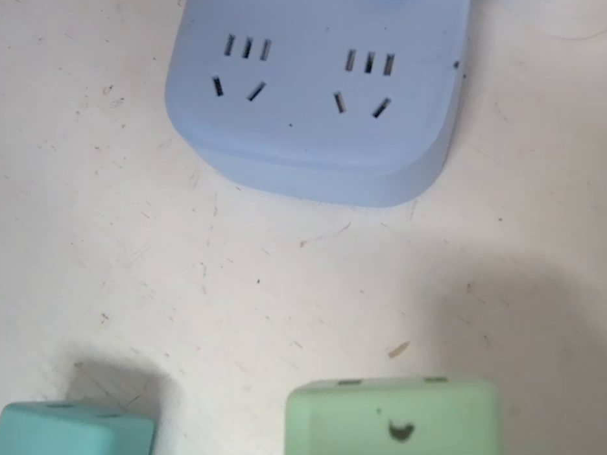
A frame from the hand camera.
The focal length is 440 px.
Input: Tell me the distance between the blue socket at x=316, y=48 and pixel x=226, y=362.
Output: about 10.6 cm
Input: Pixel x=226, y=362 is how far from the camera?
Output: about 16.2 cm
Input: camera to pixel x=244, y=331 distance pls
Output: about 16.3 cm
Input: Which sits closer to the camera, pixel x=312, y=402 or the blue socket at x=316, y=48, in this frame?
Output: pixel x=312, y=402
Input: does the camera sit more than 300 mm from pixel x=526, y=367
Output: no
